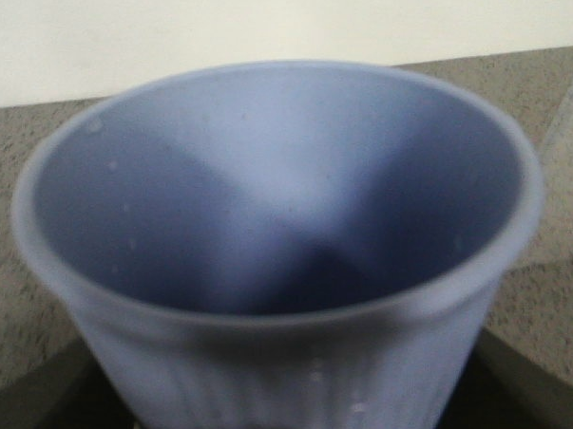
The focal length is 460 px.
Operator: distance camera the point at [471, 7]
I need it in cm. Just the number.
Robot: 34.3
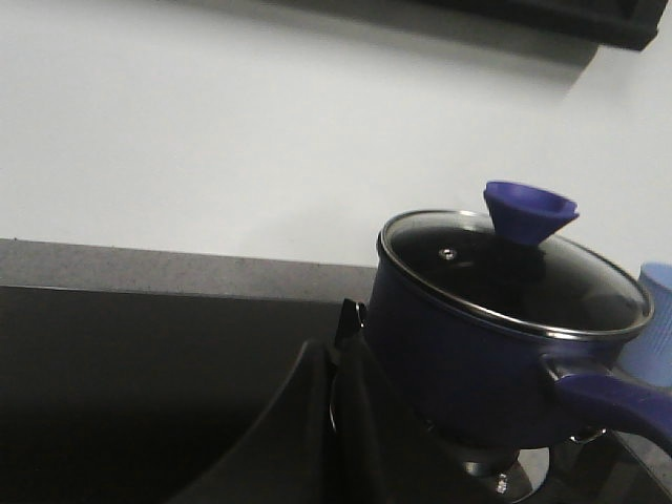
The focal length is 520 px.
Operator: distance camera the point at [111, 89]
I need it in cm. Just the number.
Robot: 49.3
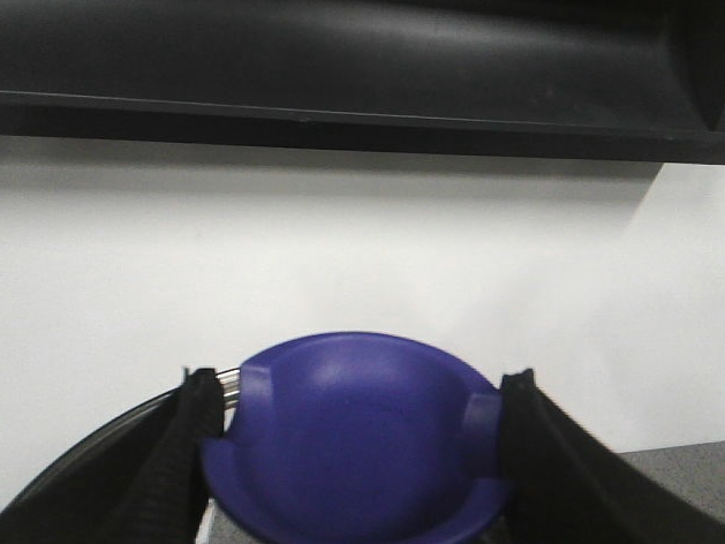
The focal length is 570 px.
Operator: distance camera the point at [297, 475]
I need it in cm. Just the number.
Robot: 10.9
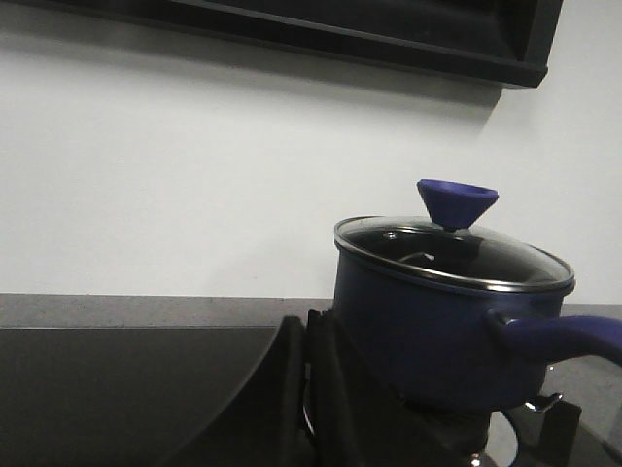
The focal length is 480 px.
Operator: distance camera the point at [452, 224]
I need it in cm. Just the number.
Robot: 33.8
